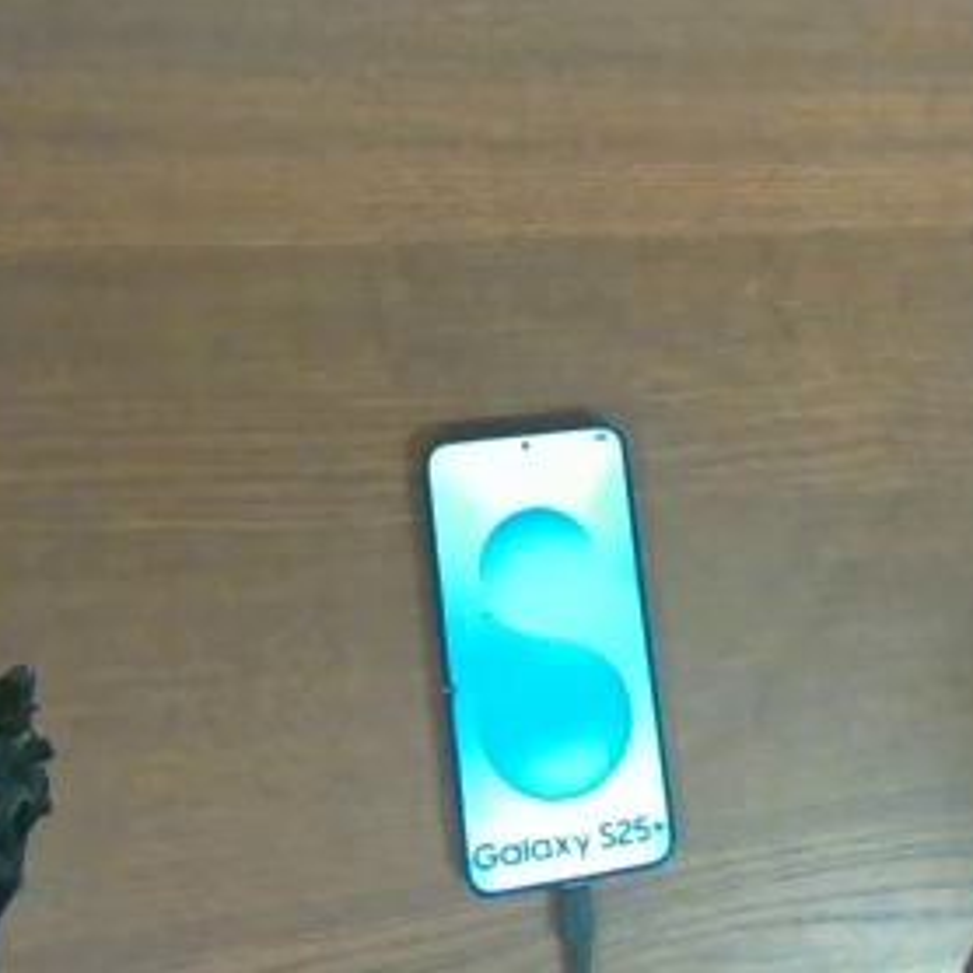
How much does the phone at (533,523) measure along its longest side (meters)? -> 0.157 m
